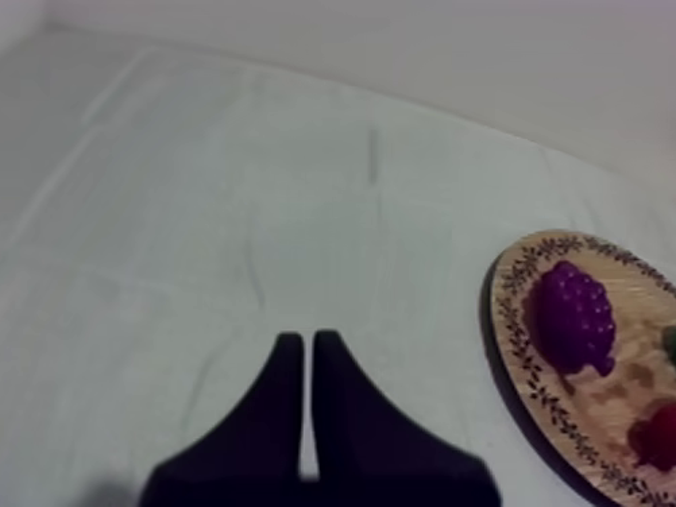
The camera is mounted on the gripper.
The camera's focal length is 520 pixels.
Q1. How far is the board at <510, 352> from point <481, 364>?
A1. 2.4 centimetres

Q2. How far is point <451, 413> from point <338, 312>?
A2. 10.9 centimetres

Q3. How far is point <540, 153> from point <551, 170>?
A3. 3.8 centimetres

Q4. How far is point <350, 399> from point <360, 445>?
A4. 1.7 centimetres

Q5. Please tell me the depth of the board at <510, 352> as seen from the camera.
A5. 36.9 centimetres

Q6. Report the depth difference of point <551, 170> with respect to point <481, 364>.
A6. 25.2 centimetres

